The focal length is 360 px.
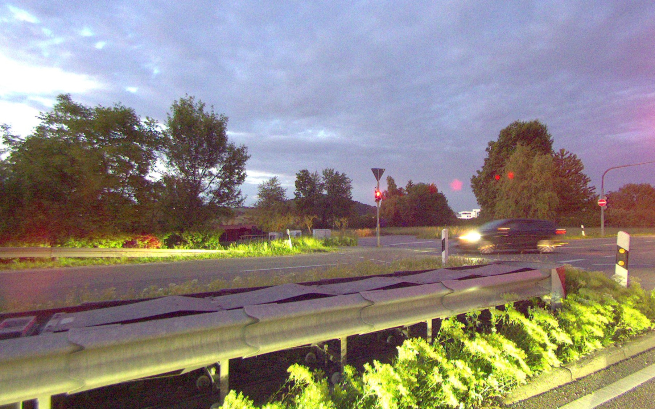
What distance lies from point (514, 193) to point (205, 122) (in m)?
28.5

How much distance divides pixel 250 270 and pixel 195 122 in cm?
941

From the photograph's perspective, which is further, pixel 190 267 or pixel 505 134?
pixel 505 134

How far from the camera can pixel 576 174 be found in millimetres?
35264

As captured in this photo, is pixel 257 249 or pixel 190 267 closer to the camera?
pixel 190 267

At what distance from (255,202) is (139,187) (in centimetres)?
5487

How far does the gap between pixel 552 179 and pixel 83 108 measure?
3526 cm

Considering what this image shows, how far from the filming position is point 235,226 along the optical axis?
2498 inches

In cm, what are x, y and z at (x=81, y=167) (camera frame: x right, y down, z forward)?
(-1046, -151, 1540)

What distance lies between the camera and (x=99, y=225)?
52.1 ft

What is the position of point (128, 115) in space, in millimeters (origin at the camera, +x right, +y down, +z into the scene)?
(-7751, -3314, 14062)

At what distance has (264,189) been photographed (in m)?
74.4

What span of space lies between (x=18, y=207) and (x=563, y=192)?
41.7m

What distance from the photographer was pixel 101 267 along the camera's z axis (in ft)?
37.2

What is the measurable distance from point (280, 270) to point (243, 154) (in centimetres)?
905

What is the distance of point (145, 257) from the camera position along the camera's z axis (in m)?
13.0

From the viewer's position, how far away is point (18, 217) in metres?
14.3

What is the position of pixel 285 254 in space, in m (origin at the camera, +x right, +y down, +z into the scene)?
(-1.78, 2.07, 15.22)

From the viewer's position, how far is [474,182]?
41.4 meters

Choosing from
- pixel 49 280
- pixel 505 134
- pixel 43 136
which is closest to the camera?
pixel 49 280

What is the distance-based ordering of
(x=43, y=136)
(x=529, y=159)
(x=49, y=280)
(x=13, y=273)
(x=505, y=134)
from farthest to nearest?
(x=505, y=134), (x=529, y=159), (x=43, y=136), (x=13, y=273), (x=49, y=280)

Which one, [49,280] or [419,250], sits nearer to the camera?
[49,280]

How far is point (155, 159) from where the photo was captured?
49.8 feet
